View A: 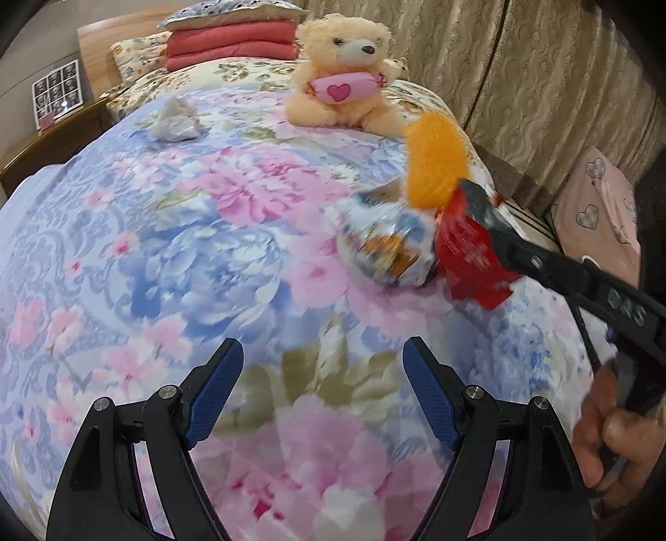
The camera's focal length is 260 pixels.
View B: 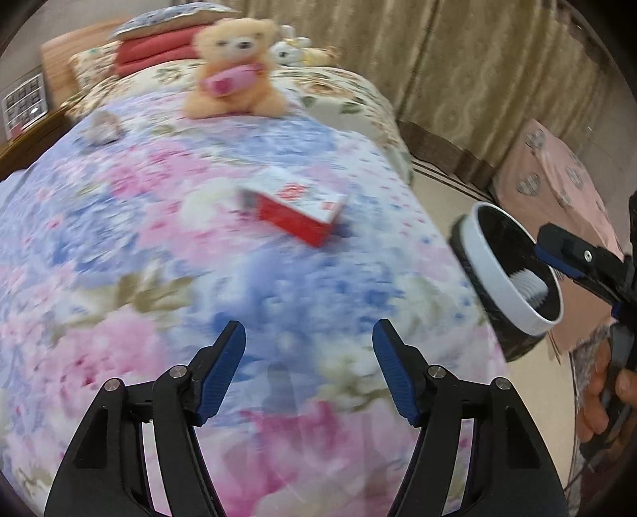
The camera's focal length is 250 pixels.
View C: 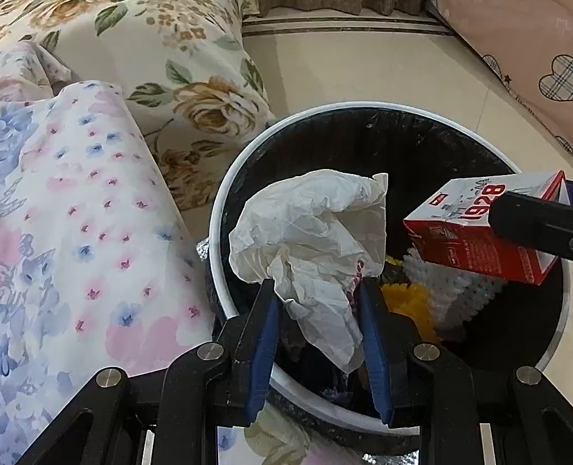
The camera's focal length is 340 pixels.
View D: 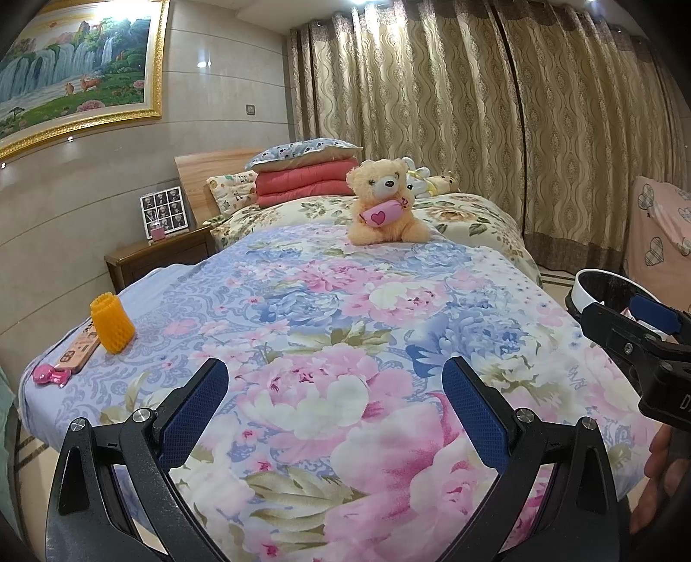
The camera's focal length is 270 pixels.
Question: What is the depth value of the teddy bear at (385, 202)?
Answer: around 55.1 centimetres

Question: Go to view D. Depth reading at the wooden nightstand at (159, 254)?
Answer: around 102.3 centimetres

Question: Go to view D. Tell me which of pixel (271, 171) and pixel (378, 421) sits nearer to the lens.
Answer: pixel (378, 421)

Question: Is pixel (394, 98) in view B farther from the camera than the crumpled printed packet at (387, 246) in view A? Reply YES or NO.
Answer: YES

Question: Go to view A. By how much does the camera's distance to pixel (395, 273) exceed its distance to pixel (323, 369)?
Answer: around 3.2 centimetres

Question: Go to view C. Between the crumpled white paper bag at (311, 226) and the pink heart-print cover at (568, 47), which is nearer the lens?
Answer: the crumpled white paper bag

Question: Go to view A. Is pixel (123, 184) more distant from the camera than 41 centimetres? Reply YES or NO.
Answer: NO

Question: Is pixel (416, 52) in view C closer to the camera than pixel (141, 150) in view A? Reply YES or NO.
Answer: NO

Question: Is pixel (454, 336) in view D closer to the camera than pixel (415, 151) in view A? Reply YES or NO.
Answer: NO

